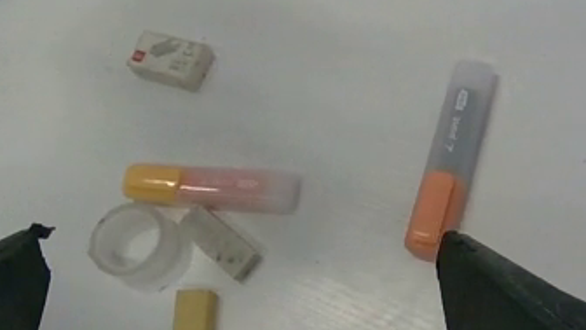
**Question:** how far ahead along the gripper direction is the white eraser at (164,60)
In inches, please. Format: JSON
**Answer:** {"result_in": 10.8}

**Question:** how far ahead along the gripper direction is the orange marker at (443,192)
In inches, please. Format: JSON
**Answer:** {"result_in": 5.6}

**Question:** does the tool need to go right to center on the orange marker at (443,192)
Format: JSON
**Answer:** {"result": true}

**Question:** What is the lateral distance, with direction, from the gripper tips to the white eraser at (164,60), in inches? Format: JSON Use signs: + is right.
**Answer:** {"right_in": -2.6}

